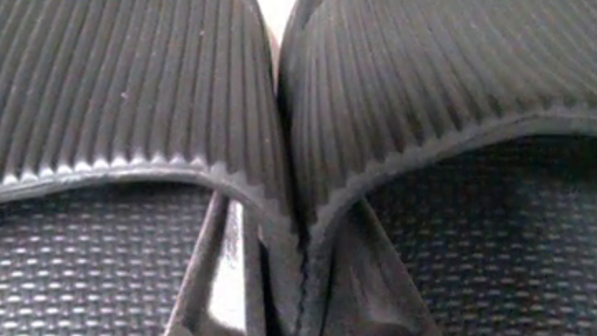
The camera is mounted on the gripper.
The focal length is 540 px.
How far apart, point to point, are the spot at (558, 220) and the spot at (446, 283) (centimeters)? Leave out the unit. 4
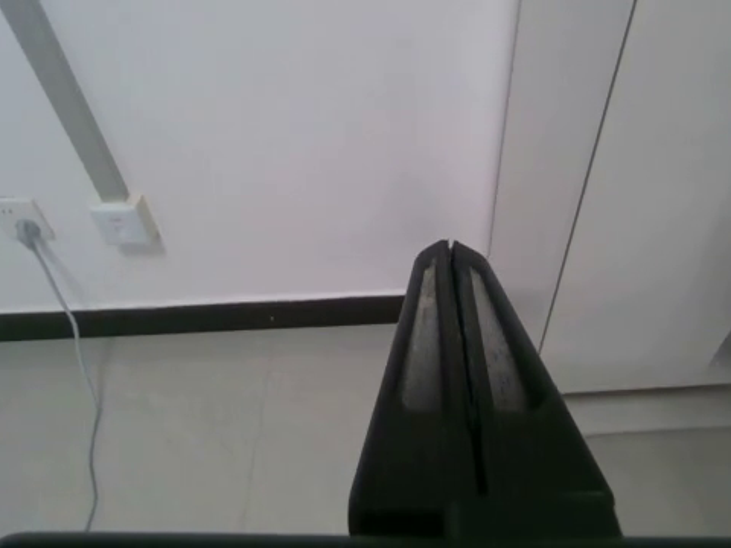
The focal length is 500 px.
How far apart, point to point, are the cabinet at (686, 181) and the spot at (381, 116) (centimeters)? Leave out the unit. 33
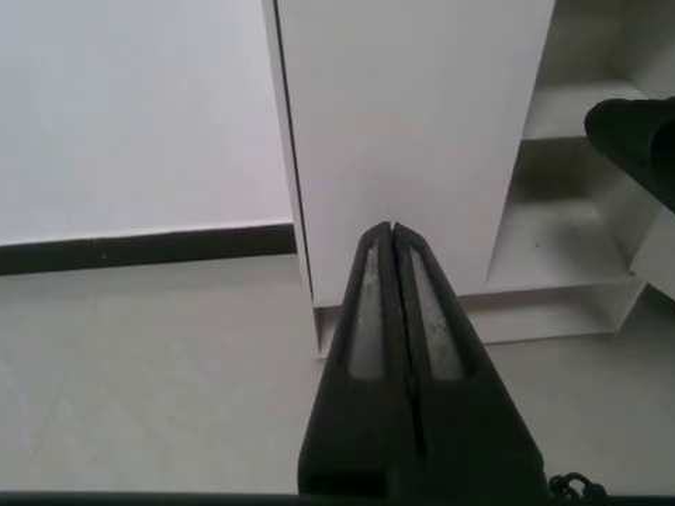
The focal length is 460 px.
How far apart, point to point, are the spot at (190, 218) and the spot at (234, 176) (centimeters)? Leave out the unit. 10
